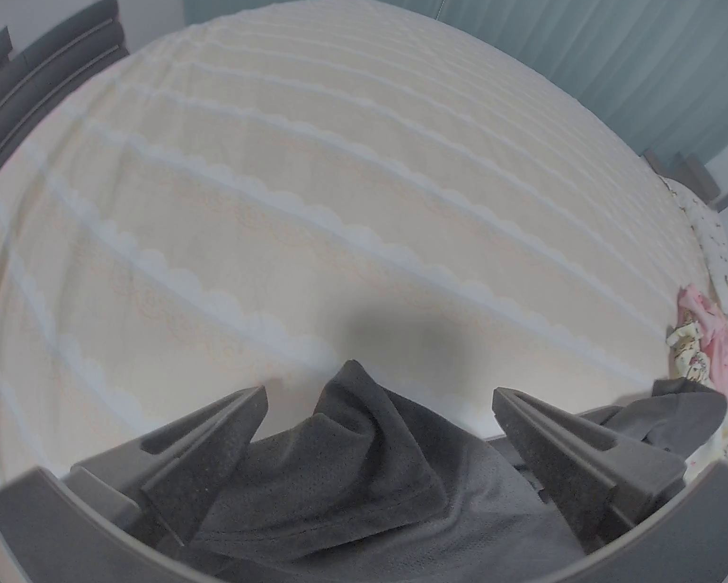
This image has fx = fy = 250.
In this image, the depth of the surface at (292, 161) is roughly 16.4 cm.
Depth-wise, the surface at (278, 77) exceeds the surface at (359, 201) by 4.6 cm.
The estimated distance from the surface at (467, 338) to the surface at (359, 201) is 11.3 cm.
The surface at (568, 197) is at a depth of 22.8 cm.
